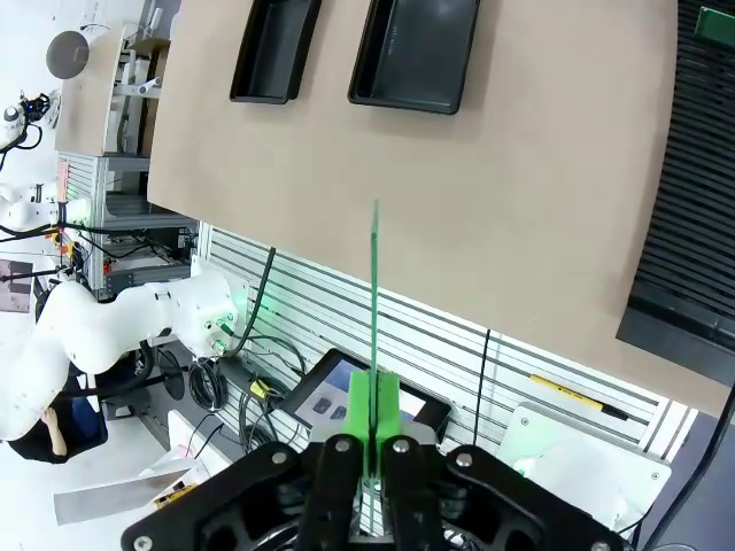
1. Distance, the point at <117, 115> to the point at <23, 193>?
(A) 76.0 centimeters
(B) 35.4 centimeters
(A) 76.0 centimeters
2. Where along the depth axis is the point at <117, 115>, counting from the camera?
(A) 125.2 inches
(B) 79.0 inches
(B) 79.0 inches
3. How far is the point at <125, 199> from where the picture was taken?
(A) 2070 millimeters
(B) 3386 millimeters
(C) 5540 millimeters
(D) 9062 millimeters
(A) 2070 millimeters
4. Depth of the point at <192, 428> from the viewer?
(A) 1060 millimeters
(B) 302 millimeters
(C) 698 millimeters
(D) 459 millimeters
(A) 1060 millimeters
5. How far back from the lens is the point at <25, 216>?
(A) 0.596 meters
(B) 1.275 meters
(B) 1.275 meters
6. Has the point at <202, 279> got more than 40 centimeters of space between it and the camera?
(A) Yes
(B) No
(A) Yes
